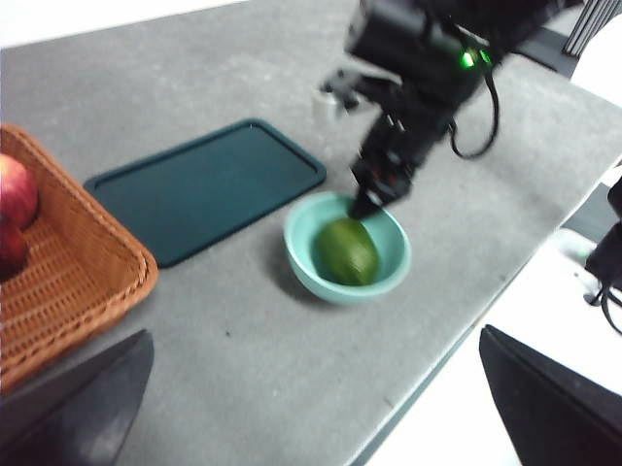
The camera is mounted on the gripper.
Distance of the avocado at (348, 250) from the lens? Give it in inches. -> The avocado at (348, 250) has a depth from the camera of 17.6 inches.
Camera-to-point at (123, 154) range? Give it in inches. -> The distance between the lens and the point at (123, 154) is 22.7 inches.
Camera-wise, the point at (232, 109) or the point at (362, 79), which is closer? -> Out of the point at (232, 109) and the point at (362, 79), closest to the camera is the point at (362, 79).
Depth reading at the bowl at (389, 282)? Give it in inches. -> By my estimate, the bowl at (389, 282) is 16.9 inches from the camera.
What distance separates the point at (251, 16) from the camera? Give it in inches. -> The camera's distance to the point at (251, 16) comes out to 36.5 inches.
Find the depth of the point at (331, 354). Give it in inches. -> Measured from the camera, the point at (331, 354) is 16.6 inches away.
